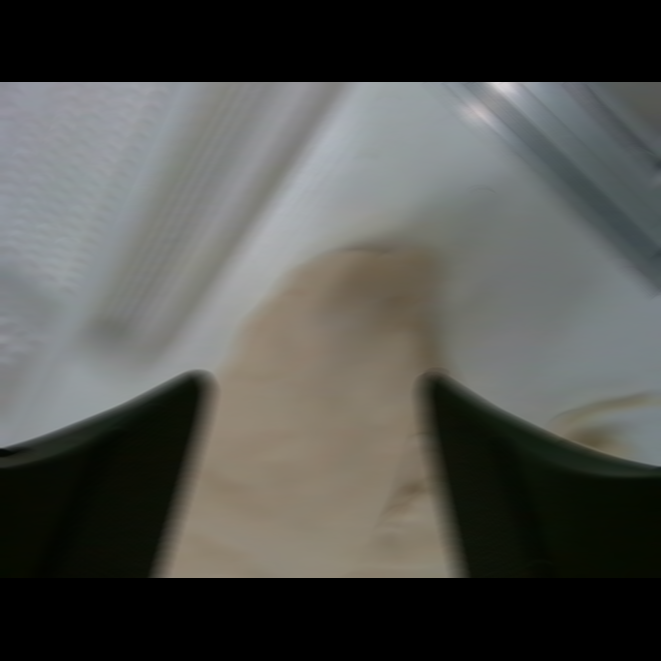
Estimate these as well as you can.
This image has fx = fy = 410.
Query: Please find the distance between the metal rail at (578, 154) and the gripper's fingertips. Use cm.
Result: 19.5 cm from the fingertips.
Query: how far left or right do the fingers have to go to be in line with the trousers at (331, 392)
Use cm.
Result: Probably 0.6 cm right.
